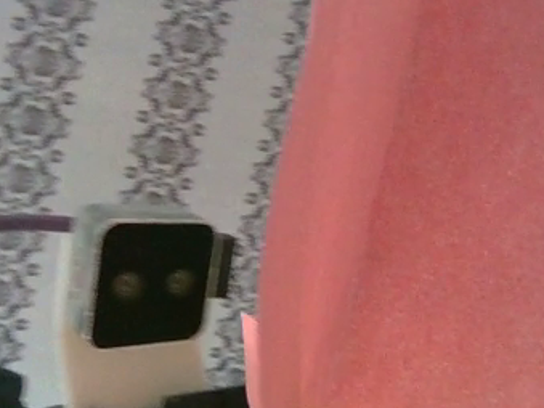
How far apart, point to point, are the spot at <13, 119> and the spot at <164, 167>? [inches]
Best guess: 6.1 inches.

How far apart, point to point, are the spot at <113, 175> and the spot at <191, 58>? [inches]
Best guess: 5.8 inches.

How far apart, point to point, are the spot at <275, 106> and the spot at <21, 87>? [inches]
Best guess: 10.2 inches.

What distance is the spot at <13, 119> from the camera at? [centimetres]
Around 63.1 centimetres.

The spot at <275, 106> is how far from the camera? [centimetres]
69.0 centimetres or so.

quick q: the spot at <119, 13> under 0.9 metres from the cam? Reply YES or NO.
YES.

